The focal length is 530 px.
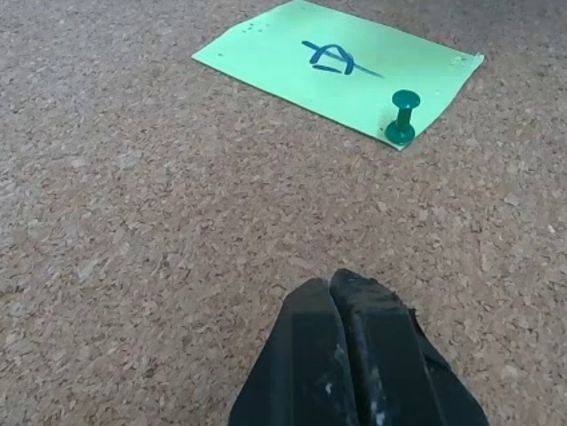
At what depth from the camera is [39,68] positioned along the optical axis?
0.554 feet

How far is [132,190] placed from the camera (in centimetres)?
13.0

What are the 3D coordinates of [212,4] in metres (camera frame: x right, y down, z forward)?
(-0.025, -0.075, 0.194)

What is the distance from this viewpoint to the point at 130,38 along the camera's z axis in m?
0.18

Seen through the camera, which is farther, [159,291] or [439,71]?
[439,71]

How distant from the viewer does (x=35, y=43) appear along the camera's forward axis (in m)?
0.18

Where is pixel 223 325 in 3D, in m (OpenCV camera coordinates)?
(-0.012, 0.022, 0.103)

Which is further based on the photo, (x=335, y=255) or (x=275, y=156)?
(x=275, y=156)

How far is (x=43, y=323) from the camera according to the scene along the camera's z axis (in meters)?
0.10

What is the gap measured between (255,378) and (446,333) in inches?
1.72

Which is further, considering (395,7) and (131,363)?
(395,7)

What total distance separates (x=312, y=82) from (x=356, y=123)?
0.02 m

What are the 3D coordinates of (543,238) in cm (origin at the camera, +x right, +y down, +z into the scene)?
(5.8, 0.6, 11.6)

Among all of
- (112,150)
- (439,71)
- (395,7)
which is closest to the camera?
(112,150)

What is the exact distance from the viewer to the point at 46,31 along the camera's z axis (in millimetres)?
184

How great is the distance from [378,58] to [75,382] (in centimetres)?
12.7

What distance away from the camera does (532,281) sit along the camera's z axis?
0.356ft

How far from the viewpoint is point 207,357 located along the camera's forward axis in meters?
0.10

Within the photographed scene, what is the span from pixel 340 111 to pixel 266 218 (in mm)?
45

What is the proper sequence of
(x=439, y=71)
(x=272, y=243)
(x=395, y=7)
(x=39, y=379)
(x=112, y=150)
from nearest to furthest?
(x=39, y=379)
(x=272, y=243)
(x=112, y=150)
(x=439, y=71)
(x=395, y=7)

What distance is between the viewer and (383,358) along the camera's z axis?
69 millimetres

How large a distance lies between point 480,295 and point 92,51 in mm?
142

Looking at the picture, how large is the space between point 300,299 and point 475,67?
110 millimetres
